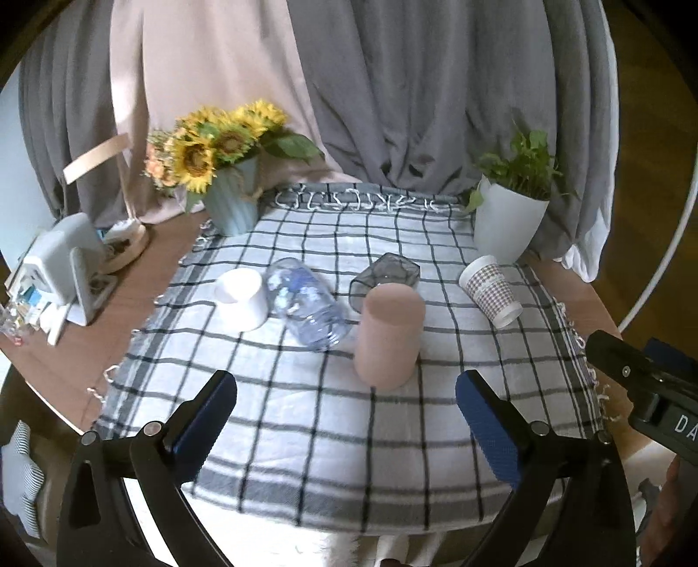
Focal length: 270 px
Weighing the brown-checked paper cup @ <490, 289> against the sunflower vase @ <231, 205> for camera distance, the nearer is the brown-checked paper cup.
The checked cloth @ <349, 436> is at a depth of 25.1 cm.
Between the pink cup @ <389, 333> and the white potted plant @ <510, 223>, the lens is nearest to the pink cup.
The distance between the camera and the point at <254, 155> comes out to 42.8 cm.
